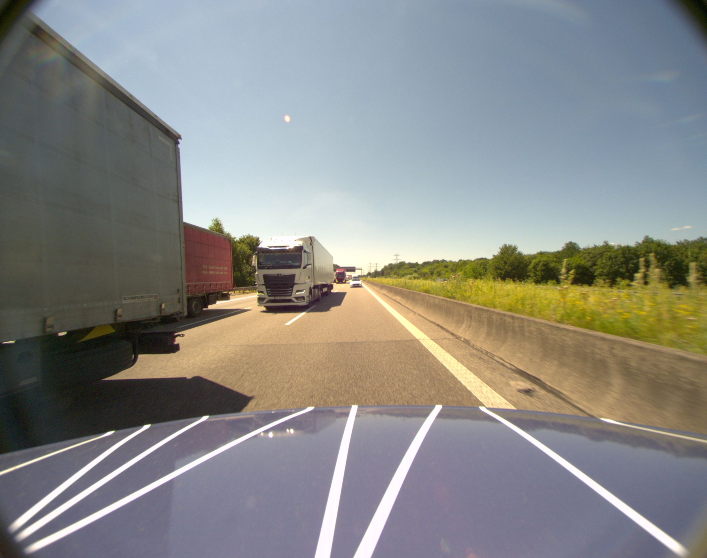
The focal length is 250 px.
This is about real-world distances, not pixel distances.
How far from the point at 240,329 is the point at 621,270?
287 feet

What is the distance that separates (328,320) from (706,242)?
98.5 metres

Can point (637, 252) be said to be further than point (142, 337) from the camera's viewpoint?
Yes

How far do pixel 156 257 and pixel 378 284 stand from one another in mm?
27602

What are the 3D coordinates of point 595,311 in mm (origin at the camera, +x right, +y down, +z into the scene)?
(3911, 478, 4037)

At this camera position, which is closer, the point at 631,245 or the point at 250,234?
the point at 250,234

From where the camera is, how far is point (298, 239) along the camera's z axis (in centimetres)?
1337

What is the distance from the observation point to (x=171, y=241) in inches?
154

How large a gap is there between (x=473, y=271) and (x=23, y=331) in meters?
64.8

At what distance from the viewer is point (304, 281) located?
1220cm

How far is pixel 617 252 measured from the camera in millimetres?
61645

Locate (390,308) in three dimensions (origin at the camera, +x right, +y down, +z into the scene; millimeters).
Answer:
(1782, 1313, 12403)

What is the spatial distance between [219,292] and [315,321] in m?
6.37

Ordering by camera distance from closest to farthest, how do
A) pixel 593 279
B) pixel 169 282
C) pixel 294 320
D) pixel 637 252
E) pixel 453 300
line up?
pixel 169 282, pixel 453 300, pixel 294 320, pixel 637 252, pixel 593 279

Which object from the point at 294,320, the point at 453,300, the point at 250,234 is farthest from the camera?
the point at 250,234

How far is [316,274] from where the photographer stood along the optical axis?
50.3ft

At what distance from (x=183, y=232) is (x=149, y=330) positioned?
1652 mm

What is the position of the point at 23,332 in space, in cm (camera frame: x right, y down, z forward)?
(-284, 43, 213)

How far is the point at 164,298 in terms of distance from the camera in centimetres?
372

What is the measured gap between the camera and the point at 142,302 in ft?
10.9

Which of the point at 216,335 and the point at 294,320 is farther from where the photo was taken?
the point at 294,320

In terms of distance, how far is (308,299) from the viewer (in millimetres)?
12820

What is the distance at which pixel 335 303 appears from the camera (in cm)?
1605
